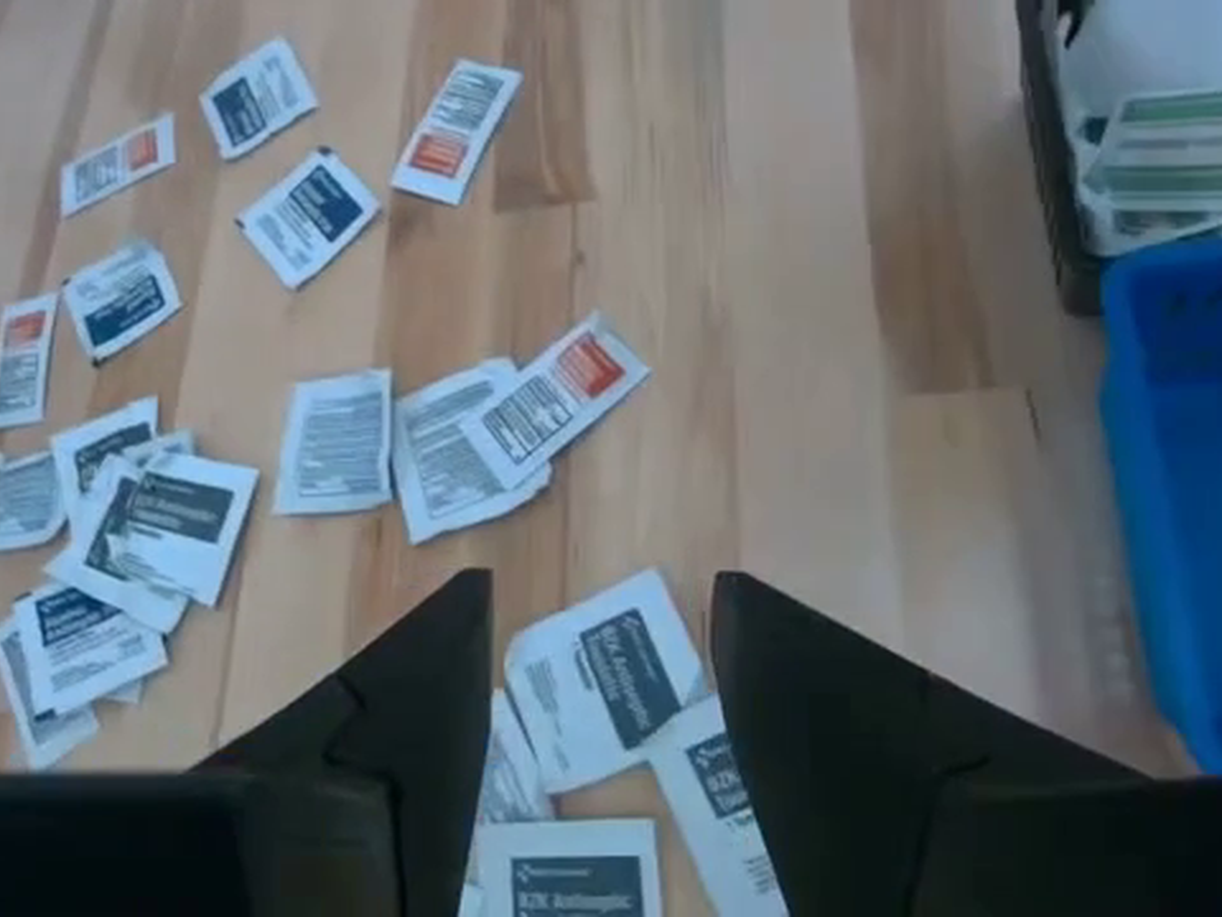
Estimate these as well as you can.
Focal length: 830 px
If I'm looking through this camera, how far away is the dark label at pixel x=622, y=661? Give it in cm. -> 25 cm
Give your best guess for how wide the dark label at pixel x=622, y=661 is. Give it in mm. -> 19 mm
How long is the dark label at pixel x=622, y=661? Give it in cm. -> 3 cm
